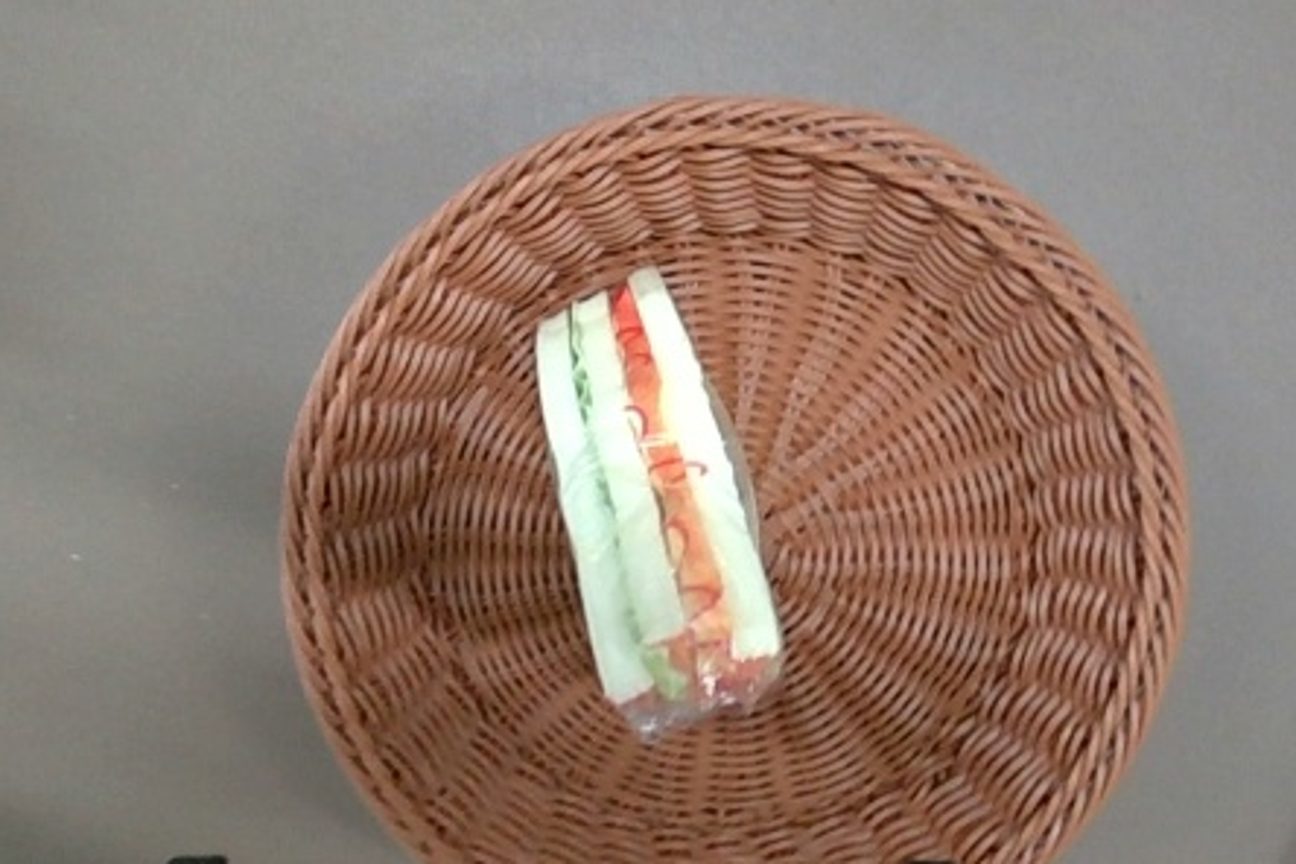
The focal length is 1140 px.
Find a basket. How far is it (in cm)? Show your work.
Pixel: (938, 383)
Endpoints: (284, 541), (1183, 541)
Apparent size = 1183 - 284 = 899 px
Actual size ≈ 28.8 cm
Depth = focal length * actual size / apparent size = 1140 * 28.8 / 899 = 36.5 cm
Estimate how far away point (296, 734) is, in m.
0.436
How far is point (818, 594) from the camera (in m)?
0.406
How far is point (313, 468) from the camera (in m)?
0.363
